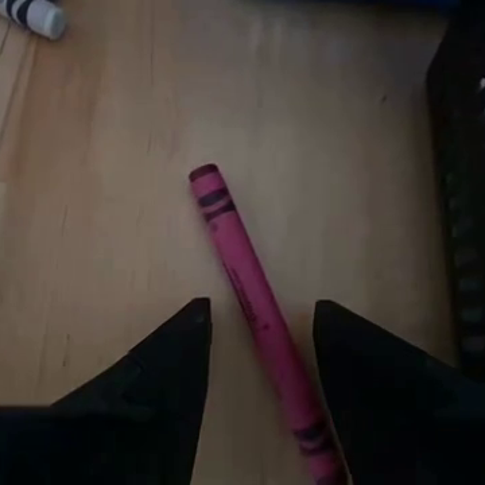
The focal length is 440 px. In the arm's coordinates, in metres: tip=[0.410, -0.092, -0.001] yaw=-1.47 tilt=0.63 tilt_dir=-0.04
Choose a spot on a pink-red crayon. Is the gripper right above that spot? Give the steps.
Pink-red crayon: pixel (243, 275)
Going straight down, the gripper lands at: (265, 322)
Gap right in the image ≈ -0.006 m
Gap up in the image ≈ 0.012 m
Image right, in the arm's axes = (cos(yaw), sin(yaw)) = (cos(-1.47), sin(-1.47)) = (0.101, -0.995)
Image up, in the arm's axes = (-sin(yaw), cos(yaw)) = (0.995, 0.101)
Move = gap right × image right + gap up × image up = -0.006 × (0.101, -0.995) + 0.012 × (0.995, 0.101) = (0.011, 0.007) m
New position = tip + move = (0.410, -0.092) + (0.011, 0.007) = (0.421, -0.085) m
Distance to move = √(0.011² + 0.007²) = 0.013 m
Lined up (within 0.02 m)? 0.013 < 0.02, so yes
